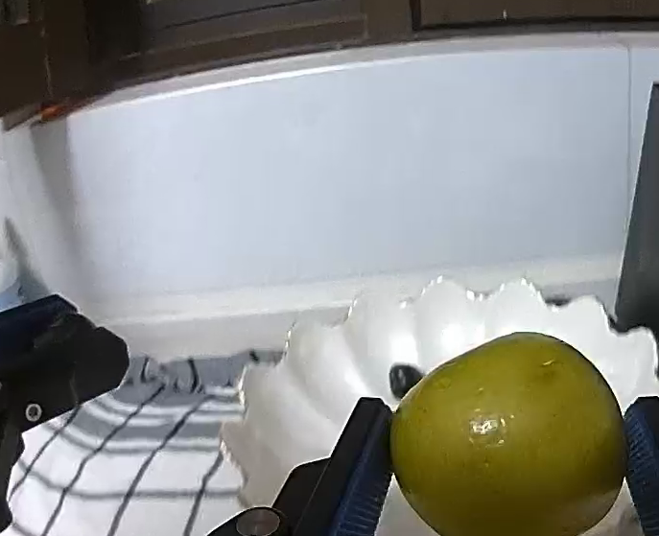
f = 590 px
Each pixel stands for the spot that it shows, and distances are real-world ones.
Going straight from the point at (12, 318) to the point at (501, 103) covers sixteen inches.
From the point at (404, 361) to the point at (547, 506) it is fifteen inches.
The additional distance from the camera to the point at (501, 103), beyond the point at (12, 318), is eleven inches.
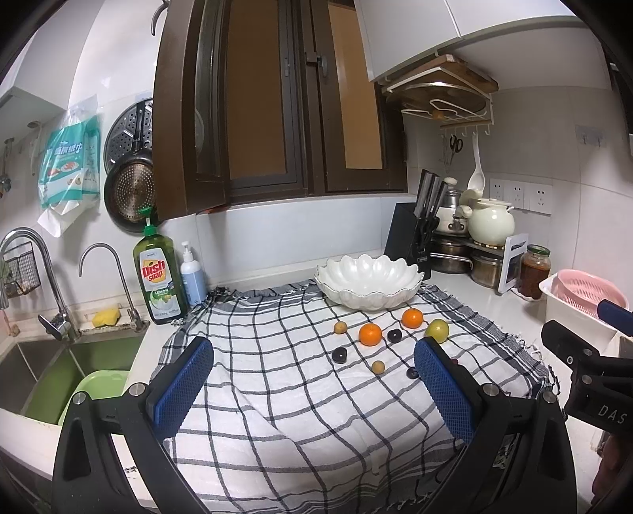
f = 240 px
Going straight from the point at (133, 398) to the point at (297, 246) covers twenty-seven inches.
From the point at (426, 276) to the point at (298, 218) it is seventeen inches.
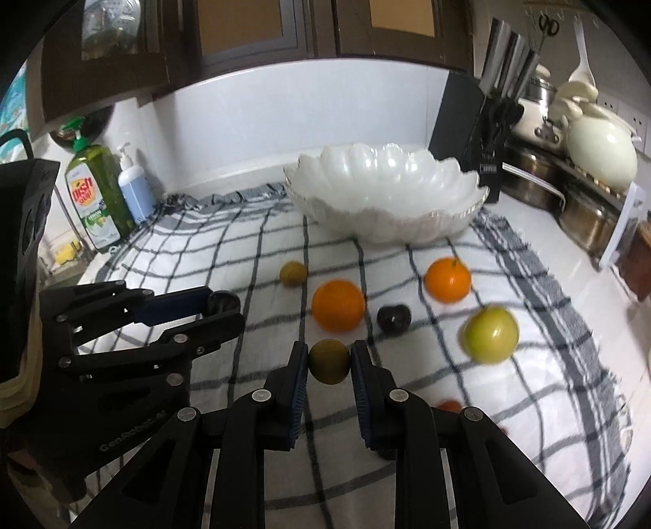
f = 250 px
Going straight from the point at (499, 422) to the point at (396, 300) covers six inches.
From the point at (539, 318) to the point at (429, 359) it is six inches.
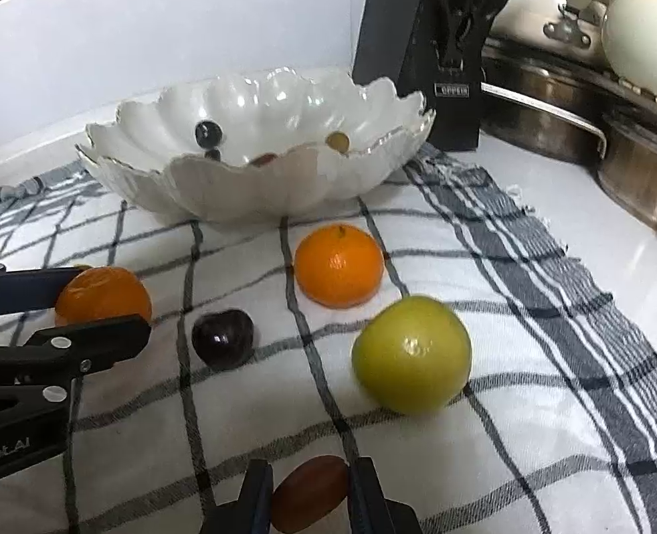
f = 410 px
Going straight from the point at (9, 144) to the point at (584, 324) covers twenty-four inches.
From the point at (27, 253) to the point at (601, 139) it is twenty-three inches.
